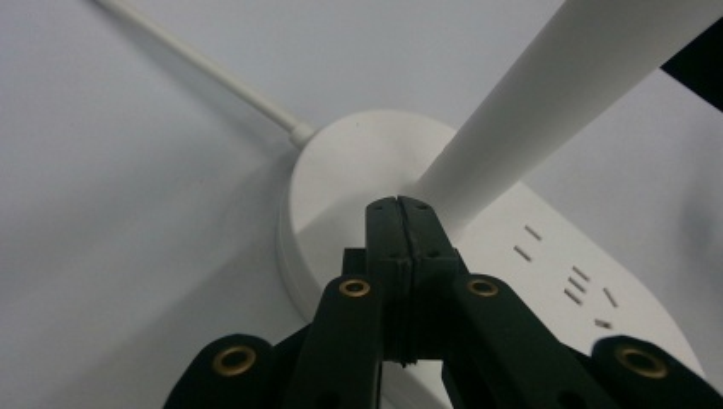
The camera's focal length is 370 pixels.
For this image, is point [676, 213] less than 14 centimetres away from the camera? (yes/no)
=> no
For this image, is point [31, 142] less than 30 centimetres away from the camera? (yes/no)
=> yes
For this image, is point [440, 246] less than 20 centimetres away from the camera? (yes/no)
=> yes
